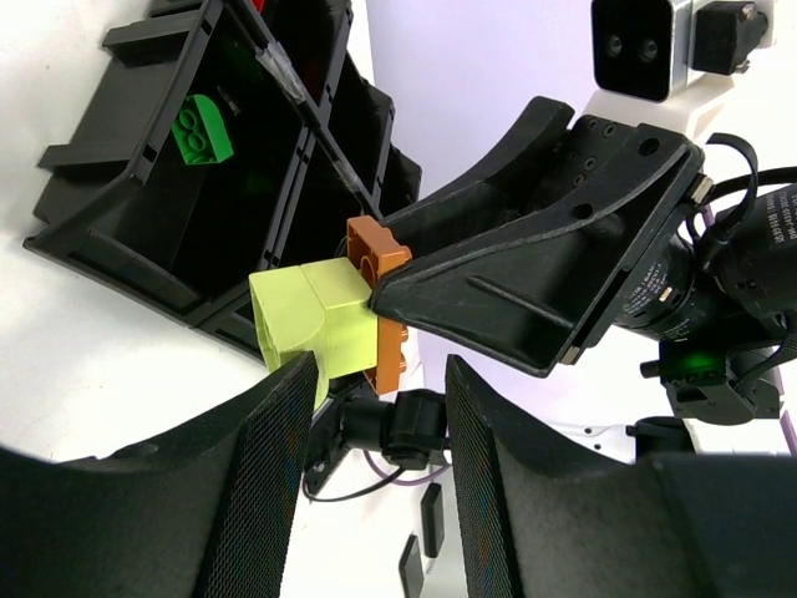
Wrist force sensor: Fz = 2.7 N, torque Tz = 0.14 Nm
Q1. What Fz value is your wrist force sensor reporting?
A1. My wrist force sensor reports an Fz of 2.7 N.

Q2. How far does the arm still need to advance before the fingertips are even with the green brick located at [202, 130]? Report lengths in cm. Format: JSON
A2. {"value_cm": 23.1}

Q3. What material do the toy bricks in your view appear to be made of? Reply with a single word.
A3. Plastic

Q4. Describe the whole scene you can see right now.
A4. A black robotic gripper reaches in from the right and holds an orange brick joined to a pale yellow-green one. Behind them are black bins on a light surface, one with a green brick inside. The ridged dark fingers of another gripper show at the bottom of the view.

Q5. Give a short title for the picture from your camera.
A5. Robot Gripper Handling Toy Bricks

